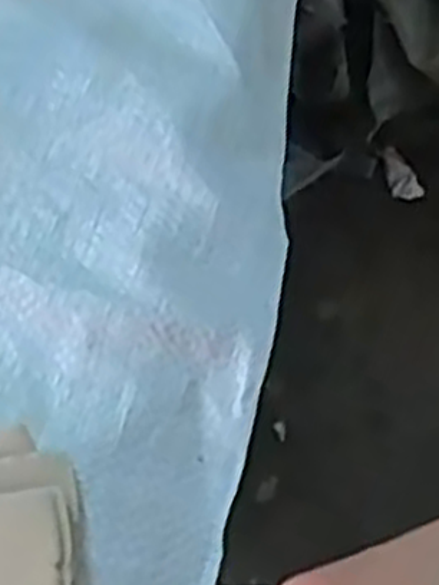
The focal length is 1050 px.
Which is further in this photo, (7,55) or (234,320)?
(7,55)

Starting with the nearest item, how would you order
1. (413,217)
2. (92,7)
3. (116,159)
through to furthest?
(116,159) < (92,7) < (413,217)

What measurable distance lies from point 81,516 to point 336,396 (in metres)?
0.832

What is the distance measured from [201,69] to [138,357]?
0.413 ft

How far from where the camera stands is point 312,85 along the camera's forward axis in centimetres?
113.6

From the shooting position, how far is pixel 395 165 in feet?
4.211

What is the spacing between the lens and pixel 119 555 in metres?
0.297

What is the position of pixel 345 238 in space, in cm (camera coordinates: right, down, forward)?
(14.7, -6.3, 123.0)

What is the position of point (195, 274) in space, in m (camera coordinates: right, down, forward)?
(-0.008, -0.006, 0.348)

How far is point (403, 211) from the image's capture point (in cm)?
126.7

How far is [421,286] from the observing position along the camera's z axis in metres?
1.208

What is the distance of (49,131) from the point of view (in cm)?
37.9

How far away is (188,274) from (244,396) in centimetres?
4.6

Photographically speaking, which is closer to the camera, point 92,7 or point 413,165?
point 92,7

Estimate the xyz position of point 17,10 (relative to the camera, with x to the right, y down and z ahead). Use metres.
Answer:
(-0.079, -0.111, 0.412)

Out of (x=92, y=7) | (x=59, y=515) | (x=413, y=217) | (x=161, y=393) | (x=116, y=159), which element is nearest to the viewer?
(x=59, y=515)

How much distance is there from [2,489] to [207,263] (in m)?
0.104

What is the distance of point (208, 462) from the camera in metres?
0.321

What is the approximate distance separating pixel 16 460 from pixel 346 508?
2.624 feet

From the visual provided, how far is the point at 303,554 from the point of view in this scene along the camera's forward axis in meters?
0.999

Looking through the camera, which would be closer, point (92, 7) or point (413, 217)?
point (92, 7)

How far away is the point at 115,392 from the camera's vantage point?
12.72 inches
